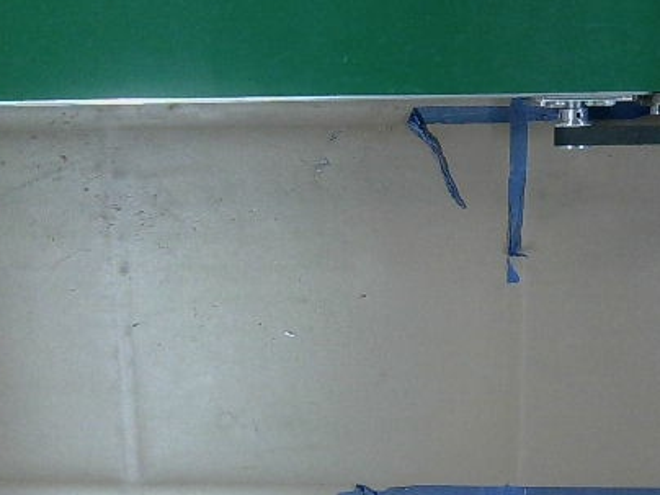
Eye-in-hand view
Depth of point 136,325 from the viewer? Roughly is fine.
Roughly 0.50 m.
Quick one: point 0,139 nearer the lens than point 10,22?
no
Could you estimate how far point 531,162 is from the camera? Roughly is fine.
It's roughly 0.45 m from the lens.
